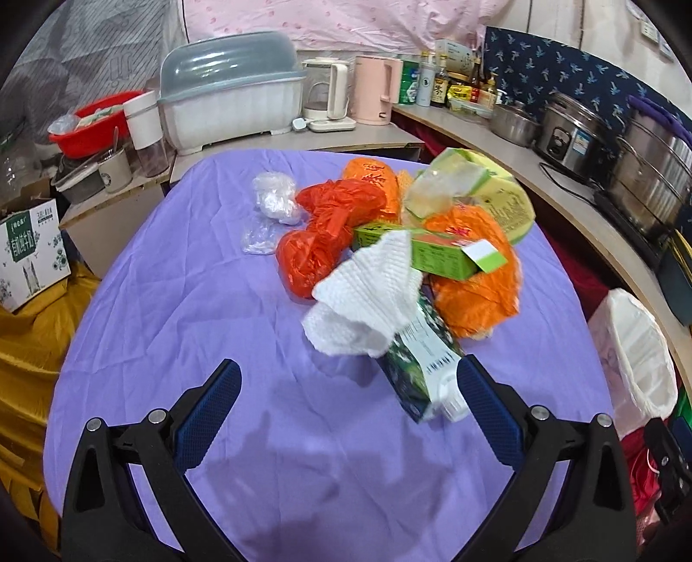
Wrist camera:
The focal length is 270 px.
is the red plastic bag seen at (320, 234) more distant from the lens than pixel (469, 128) no
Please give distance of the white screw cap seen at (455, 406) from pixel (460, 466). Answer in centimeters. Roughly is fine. 7 centimeters
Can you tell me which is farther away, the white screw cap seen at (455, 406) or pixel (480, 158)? pixel (480, 158)
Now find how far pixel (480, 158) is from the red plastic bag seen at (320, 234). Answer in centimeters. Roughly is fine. 20 centimeters
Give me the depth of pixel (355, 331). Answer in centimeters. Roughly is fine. 18 centimeters
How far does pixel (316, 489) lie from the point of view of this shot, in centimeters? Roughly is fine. 14 centimeters
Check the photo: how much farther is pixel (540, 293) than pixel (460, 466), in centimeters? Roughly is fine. 13 centimeters
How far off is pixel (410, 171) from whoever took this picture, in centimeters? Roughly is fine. 46 centimeters
